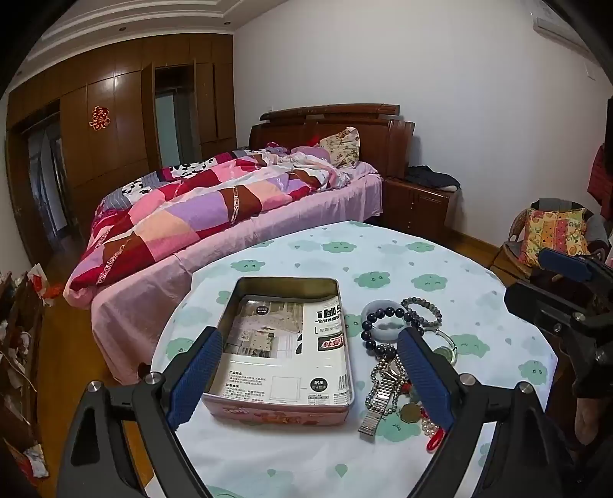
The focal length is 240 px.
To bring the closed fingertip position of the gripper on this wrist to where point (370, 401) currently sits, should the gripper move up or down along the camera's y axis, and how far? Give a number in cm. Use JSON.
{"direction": "down", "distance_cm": 11.3}

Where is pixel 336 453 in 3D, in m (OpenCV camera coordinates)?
(0.026, 0.176, 0.167)

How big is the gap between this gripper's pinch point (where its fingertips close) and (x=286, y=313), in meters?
0.213

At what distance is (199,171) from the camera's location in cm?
167.2

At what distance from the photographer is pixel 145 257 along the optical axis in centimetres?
69.9

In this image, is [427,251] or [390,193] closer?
[427,251]

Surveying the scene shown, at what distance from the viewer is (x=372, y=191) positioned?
156.4 cm

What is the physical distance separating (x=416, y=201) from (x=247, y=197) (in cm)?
113.8

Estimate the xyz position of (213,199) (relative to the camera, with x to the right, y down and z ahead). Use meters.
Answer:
(-0.414, -0.281, 0.934)

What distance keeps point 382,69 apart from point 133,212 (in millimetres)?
2141

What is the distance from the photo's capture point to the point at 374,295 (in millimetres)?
367

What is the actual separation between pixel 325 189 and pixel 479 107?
139.9cm

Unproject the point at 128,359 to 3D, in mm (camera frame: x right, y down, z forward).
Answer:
(-689, 364, 647)

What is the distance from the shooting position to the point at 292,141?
7.153ft

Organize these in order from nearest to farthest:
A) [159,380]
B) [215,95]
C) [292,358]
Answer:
[159,380] < [292,358] < [215,95]

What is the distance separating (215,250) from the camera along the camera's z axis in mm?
862

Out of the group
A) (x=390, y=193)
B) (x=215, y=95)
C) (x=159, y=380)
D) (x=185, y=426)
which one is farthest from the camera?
(x=215, y=95)

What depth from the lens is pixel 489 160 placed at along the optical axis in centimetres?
125.5

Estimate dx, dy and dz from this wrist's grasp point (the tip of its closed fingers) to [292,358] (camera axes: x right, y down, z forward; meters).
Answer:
(-0.020, 0.079, 0.139)

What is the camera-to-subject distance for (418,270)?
41.2cm

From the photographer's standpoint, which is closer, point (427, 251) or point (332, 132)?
point (427, 251)

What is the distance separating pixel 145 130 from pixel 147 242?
102.36 inches

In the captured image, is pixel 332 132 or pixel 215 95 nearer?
pixel 332 132

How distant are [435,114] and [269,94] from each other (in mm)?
2036

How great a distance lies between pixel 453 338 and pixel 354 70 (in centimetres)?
232.8

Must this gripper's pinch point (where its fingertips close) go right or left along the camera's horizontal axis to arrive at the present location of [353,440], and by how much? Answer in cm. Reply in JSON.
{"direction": "right", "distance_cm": 4.3}

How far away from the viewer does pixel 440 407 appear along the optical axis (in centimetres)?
6.0
